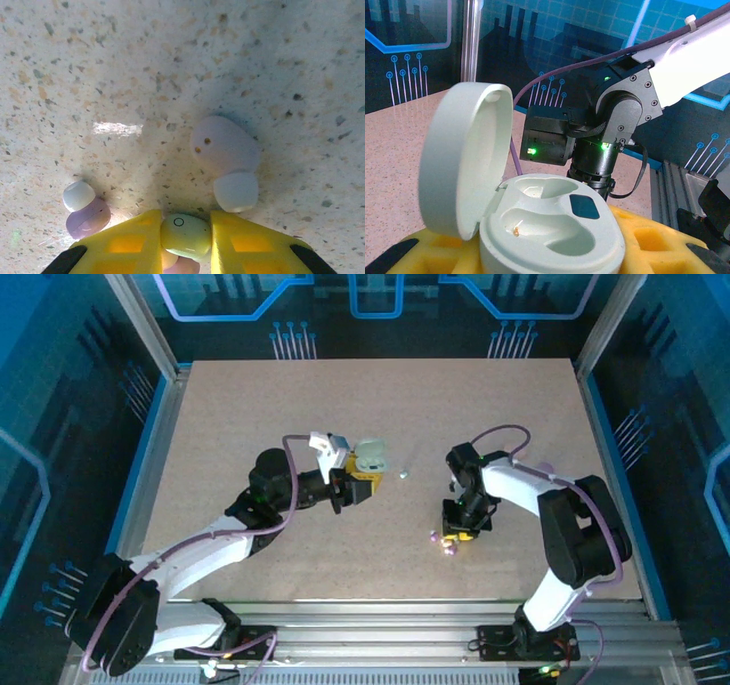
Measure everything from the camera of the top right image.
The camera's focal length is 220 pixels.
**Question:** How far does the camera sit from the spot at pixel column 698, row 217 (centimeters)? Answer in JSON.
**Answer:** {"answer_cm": 47.2}

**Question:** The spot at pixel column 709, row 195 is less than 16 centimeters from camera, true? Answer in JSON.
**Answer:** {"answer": false}

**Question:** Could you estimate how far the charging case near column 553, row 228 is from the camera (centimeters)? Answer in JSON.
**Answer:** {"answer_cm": 6.7}

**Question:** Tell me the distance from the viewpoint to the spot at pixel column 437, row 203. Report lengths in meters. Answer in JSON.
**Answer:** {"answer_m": 0.051}

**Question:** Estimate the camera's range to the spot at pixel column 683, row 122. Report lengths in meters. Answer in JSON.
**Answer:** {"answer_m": 0.619}

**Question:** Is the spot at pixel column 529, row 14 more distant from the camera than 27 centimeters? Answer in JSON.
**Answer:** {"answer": true}

